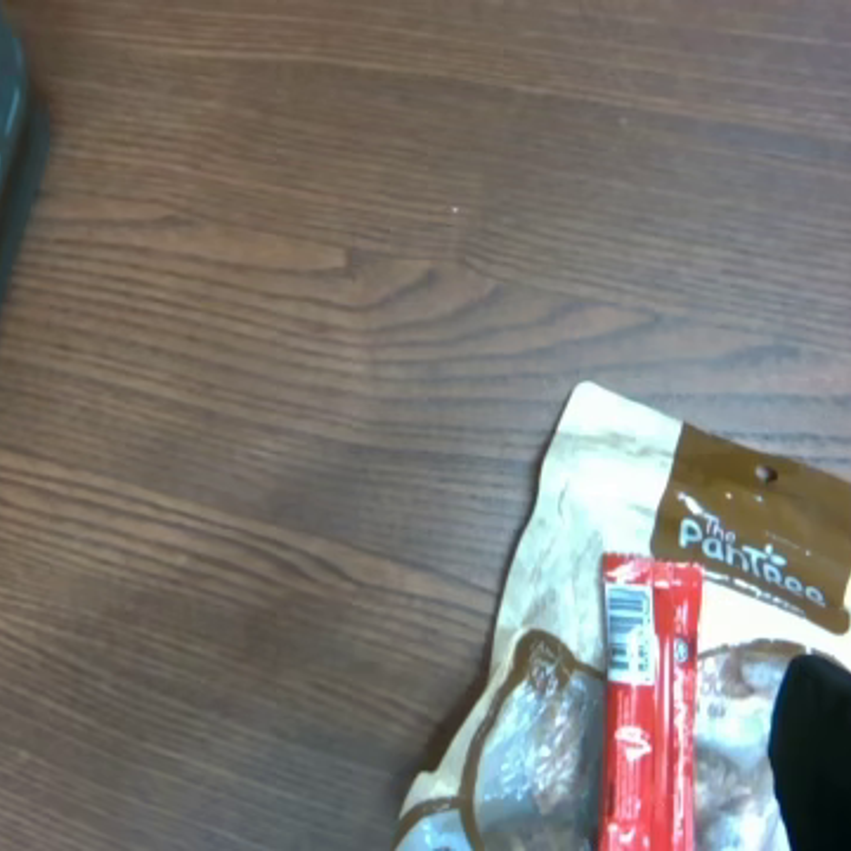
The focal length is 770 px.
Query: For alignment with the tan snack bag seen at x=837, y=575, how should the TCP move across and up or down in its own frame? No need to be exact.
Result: The gripper should go 7 inches to the right and 4 inches down.
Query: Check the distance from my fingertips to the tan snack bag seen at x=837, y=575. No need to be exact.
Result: 10 inches, roughly.
